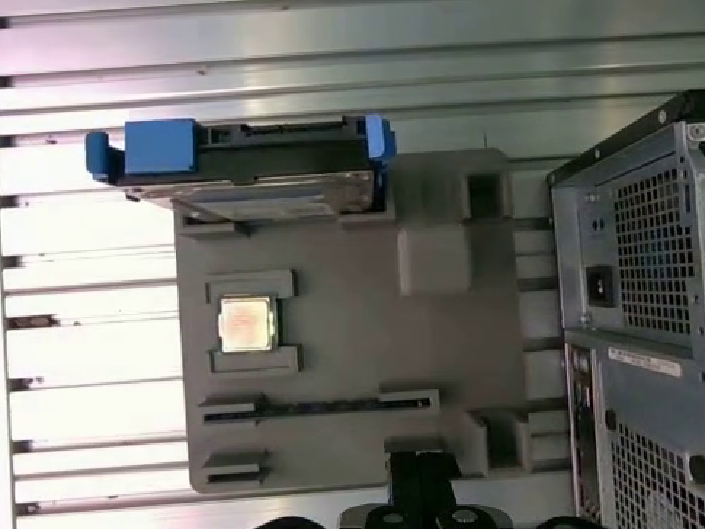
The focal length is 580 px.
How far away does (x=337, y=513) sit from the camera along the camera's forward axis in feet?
1.213

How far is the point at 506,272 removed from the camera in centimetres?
36.9

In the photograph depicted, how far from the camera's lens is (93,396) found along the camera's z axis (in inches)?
15.05

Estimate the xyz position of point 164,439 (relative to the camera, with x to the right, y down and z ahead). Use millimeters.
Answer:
(-121, 114, 380)

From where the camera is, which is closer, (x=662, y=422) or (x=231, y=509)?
(x=662, y=422)

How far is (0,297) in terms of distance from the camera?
0.387 metres

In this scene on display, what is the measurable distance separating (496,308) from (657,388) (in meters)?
0.133

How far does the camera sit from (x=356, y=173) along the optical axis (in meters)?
0.225

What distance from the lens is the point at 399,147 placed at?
379 mm

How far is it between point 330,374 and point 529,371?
0.427ft

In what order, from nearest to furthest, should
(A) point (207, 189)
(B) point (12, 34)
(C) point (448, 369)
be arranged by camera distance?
(A) point (207, 189), (C) point (448, 369), (B) point (12, 34)

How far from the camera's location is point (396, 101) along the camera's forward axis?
1.251 ft

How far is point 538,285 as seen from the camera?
376 mm

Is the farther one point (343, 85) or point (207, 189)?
point (343, 85)

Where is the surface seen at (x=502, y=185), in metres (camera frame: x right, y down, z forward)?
(0.088, -0.047, 0.334)

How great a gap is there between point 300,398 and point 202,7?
0.876 ft

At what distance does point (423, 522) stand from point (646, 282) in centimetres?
20.6

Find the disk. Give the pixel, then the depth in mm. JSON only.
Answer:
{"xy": [246, 176], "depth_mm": 226}
